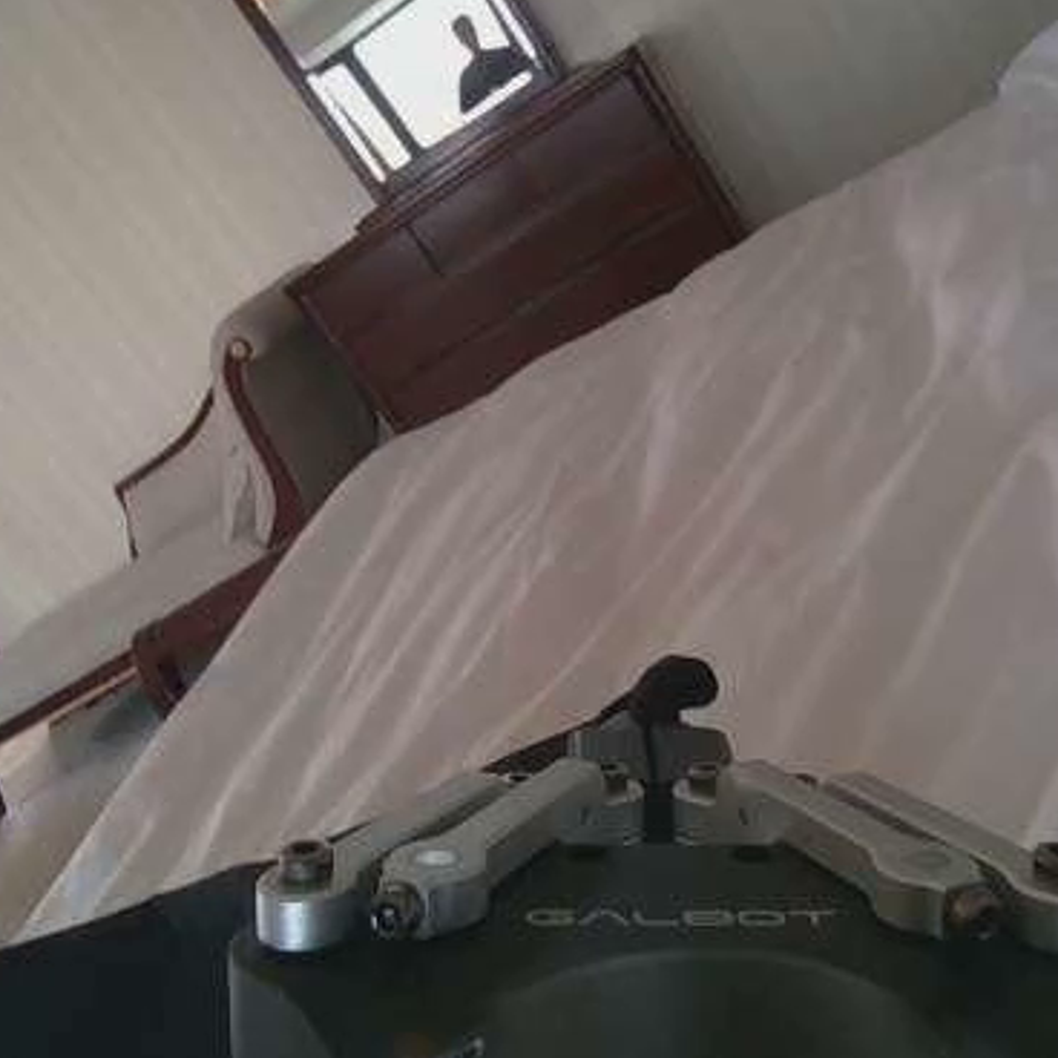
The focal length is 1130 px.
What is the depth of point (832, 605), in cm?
62.3
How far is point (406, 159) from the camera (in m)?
3.37
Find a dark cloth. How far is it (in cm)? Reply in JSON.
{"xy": [490, 70], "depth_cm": 325.9}
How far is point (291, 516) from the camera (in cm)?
310.3
